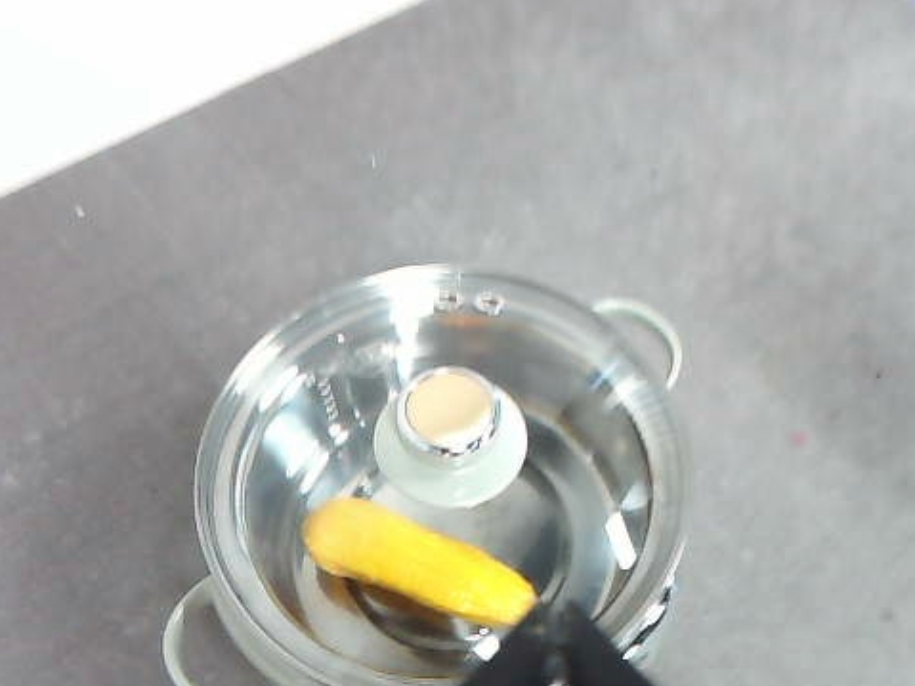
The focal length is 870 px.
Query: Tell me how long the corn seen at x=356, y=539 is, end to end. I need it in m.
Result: 0.130
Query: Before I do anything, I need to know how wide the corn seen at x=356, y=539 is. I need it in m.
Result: 0.038
